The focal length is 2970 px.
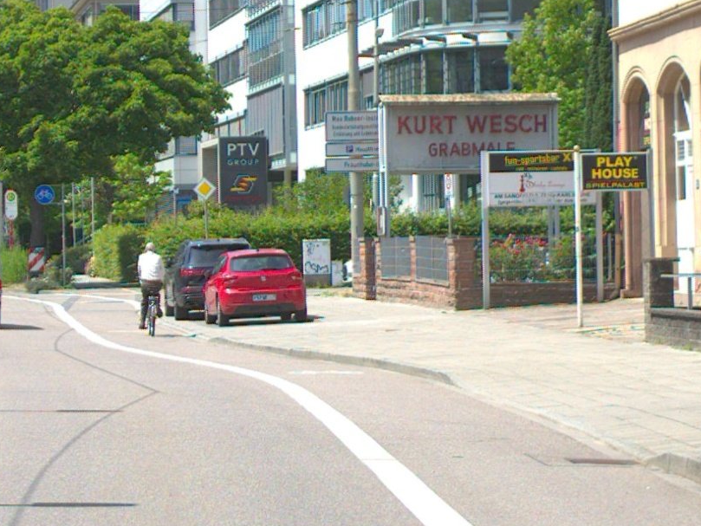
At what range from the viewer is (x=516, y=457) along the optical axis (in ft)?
67.9

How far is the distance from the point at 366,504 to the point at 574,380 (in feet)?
45.8

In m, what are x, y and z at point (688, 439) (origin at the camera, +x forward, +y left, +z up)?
(21.96, -2.49, -1.29)

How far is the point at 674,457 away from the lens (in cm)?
2063

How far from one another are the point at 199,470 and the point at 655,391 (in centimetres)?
953

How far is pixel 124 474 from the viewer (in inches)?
737

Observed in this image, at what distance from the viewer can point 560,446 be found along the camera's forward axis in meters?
21.9

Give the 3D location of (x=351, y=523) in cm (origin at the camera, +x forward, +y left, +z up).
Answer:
(1573, 0, -137)

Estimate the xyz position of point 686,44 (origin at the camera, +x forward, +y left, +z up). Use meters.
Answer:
(51.21, -5.76, 3.72)

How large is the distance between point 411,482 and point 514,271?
3642cm

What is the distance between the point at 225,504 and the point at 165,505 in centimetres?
34

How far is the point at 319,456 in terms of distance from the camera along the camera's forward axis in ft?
67.6

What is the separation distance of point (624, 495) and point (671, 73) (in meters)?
35.7

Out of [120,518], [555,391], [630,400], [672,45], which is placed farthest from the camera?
[672,45]

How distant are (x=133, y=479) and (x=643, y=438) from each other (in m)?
5.34

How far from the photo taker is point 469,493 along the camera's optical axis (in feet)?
58.3

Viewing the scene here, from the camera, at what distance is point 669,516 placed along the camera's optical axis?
16.4 meters

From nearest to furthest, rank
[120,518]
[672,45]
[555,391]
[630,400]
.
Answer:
[120,518]
[630,400]
[555,391]
[672,45]

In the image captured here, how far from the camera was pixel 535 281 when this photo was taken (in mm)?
54995

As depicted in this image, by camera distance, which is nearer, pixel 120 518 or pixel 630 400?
pixel 120 518

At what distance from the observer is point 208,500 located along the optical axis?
1715 cm

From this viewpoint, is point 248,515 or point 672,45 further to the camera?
point 672,45
